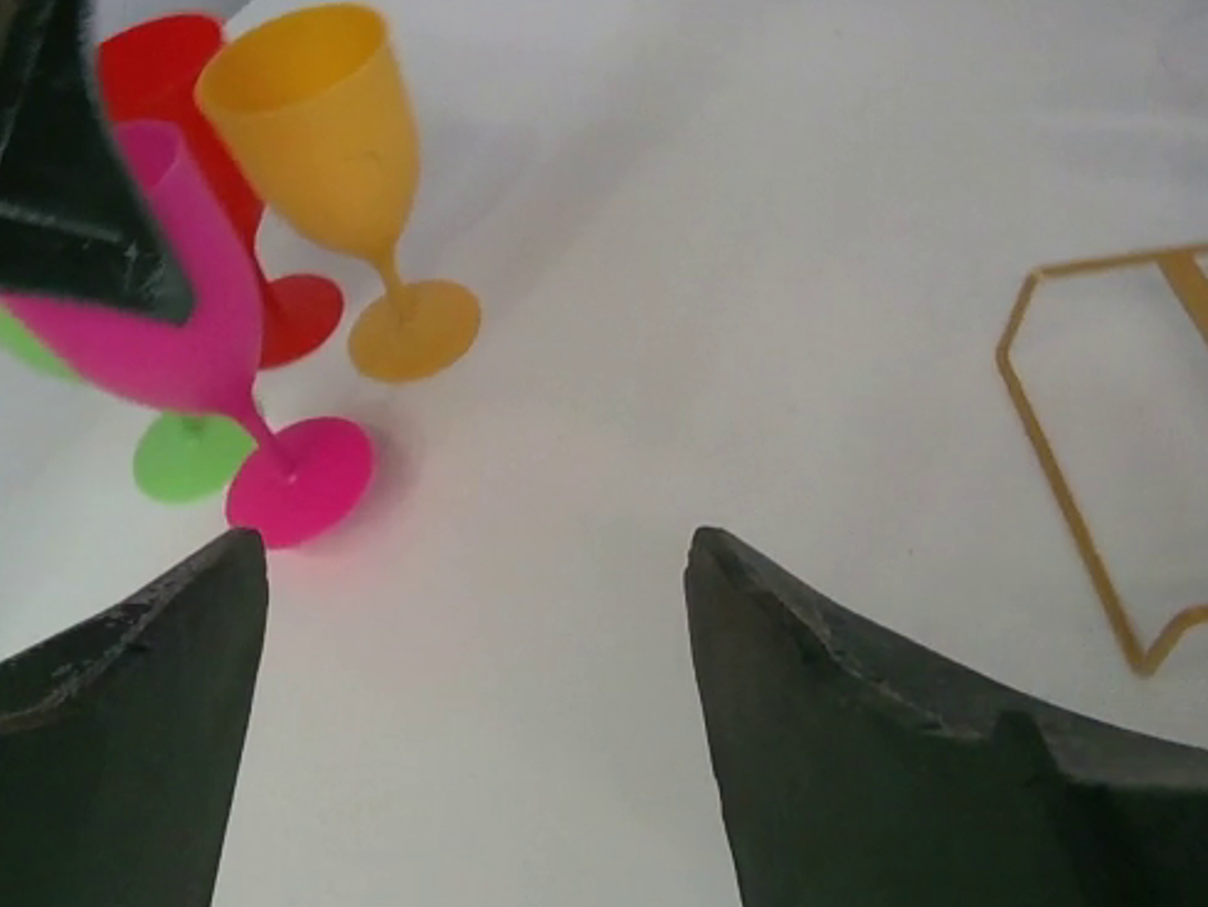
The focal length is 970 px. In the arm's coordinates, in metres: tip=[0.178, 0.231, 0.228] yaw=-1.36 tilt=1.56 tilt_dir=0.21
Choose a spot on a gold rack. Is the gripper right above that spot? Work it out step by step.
Gold rack: pixel (1194, 287)
Where the gripper would land: (656, 889)
Error right in the image ~ 0.233 m
Error up in the image ~ 0.191 m
Image right, in the arm's axes = (cos(yaw), sin(yaw)) = (cos(-1.36), sin(-1.36)) = (0.209, -0.978)
Image up, in the arm's axes = (-sin(yaw), cos(yaw)) = (0.978, 0.209)
Move = error right * image right + error up * image up = 0.233 * (0.209, -0.978) + 0.191 * (0.978, 0.209) = (0.235, -0.188) m
Goal = tip + move = (0.178, 0.231) + (0.235, -0.188) = (0.413, 0.043) m
Length of the move = sqrt(0.235**2 + (-0.188)**2) = 0.301 m
Lined up (within 0.02 m)? 0.301 >= 0.02, so no
